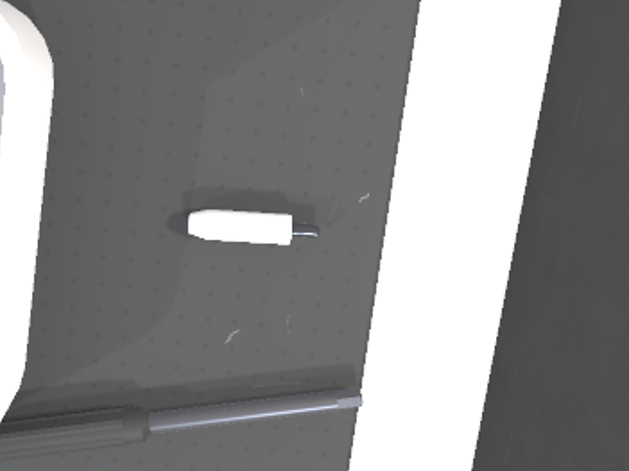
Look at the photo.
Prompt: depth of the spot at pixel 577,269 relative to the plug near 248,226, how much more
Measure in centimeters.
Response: 53.5cm

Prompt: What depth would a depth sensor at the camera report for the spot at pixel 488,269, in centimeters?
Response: 102.3cm

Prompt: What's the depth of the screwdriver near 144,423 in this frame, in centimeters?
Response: 33.1cm

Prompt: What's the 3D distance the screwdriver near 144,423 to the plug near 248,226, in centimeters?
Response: 8.8cm

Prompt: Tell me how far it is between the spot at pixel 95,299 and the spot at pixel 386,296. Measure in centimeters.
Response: 70.5cm

